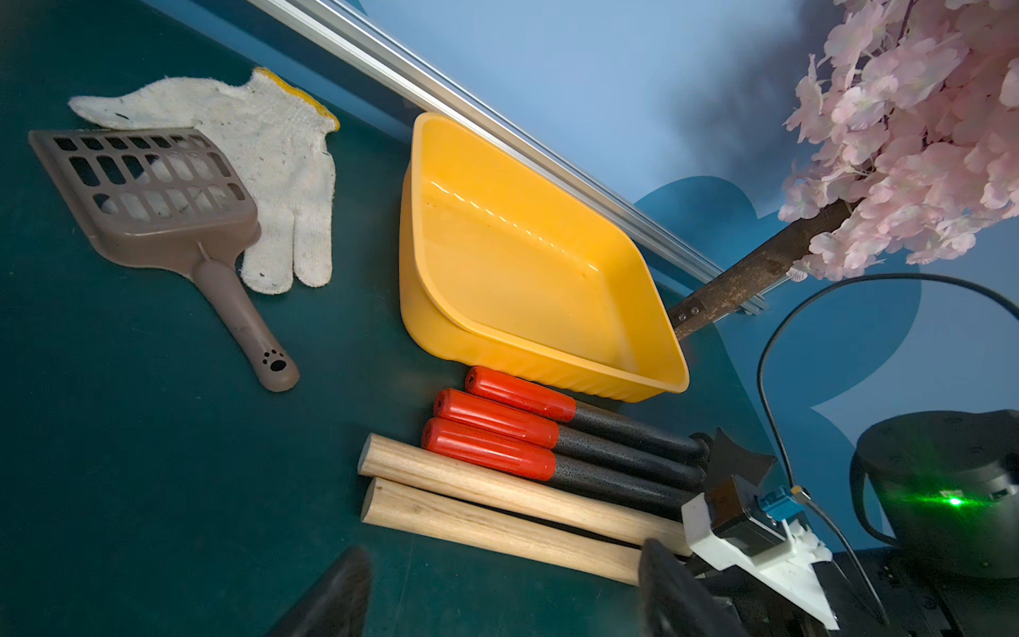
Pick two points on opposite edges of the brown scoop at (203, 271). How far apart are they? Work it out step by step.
True size: about 17.4 cm
Opposite edges: (115, 131), (278, 391)
Size in pixels = sqrt((278 - 115)^2 + (391 - 131)^2) = 307 px
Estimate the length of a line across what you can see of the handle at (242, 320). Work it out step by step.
True size: about 9.0 cm
Opposite edges: (202, 260), (289, 389)
Size in pixels = sqrt((289 - 202)^2 + (389 - 260)^2) = 156 px
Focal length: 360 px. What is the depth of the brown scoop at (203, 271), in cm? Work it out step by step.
Depth = focal length * true size / size in pixels = 360 * 17.4 / 307 = 20.4 cm
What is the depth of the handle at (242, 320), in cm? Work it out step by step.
Depth = focal length * true size / size in pixels = 360 * 9.0 / 156 = 20.8 cm
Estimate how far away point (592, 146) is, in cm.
47.3
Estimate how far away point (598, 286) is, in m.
0.515
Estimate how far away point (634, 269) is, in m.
0.494
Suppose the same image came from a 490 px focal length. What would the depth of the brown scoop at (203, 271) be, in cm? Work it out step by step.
Depth = focal length * true size / size in pixels = 490 * 17.4 / 307 = 27.8 cm
